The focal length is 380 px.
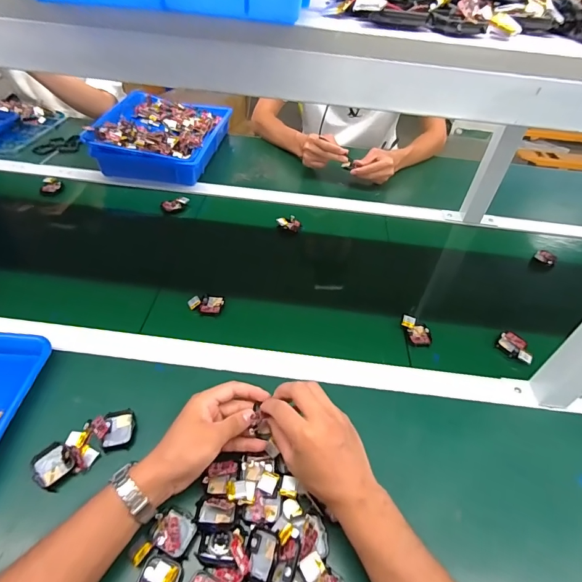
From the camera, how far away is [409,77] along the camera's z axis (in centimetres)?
29.8

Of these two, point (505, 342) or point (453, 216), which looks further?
point (453, 216)

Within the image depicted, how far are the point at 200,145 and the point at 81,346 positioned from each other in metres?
0.510

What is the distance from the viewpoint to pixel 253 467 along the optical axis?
17.86 inches

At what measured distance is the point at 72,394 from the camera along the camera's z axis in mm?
497

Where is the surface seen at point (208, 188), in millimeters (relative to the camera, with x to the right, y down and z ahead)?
(-188, -235, 852)

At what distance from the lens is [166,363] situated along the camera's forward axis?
55.2 cm

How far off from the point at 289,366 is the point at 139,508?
25.9cm

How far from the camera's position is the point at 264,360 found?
579mm

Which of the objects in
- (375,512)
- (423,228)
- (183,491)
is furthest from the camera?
(423,228)

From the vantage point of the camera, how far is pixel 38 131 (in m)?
0.957

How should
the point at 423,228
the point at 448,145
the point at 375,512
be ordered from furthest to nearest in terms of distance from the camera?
the point at 448,145 → the point at 423,228 → the point at 375,512

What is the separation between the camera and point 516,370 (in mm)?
572

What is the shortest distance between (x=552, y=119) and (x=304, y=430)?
0.344m

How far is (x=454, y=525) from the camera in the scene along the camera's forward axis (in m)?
0.431

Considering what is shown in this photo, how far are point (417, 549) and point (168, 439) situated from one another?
0.255 m

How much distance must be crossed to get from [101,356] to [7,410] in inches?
4.51

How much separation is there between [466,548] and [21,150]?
1.112m

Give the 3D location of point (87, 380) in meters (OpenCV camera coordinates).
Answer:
(-0.268, 0.115, 0.513)

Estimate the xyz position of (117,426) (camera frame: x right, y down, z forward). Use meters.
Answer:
(-0.210, 0.163, 0.476)

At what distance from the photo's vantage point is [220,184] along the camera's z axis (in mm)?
868

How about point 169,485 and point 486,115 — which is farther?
point 169,485
